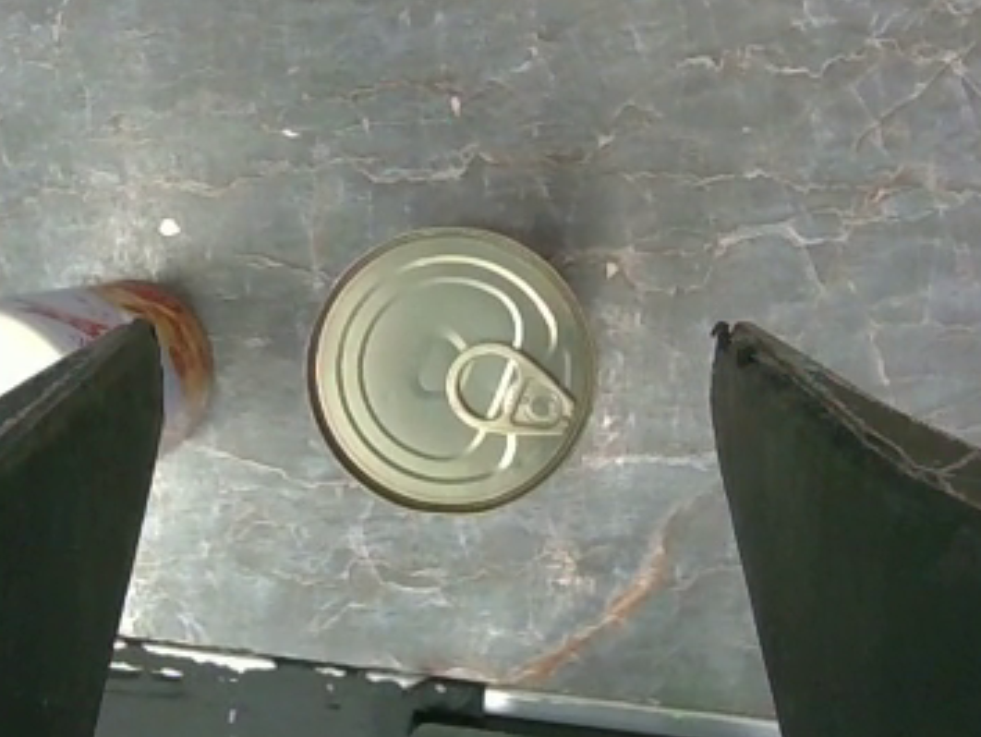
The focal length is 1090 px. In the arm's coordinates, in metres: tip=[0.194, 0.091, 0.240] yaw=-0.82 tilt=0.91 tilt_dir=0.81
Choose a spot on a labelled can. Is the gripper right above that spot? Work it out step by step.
Labelled can: pixel (450, 344)
Where the gripper would land: (473, 313)
Error right in the image: about -0.006 m
Error up in the image: about -0.008 m
Image right, in the arm's axes = (cos(yaw), sin(yaw)) = (cos(-0.82), sin(-0.82)) = (0.682, -0.731)
Image up, in the arm's axes = (-sin(yaw), cos(yaw)) = (0.731, 0.682)
Move = error right * image right + error up * image up = -0.006 * (0.682, -0.731) + (-0.008) * (0.731, 0.682) = (-0.010, -0.001) m
Goal = tip + move = (0.194, 0.091) + (-0.010, -0.001) = (0.184, 0.090) m
Length of the move = sqrt((-0.010)^2 + (-0.001)^2) = 0.010 m
Lined up (within 0.02 m)? 0.010 < 0.02, so yes
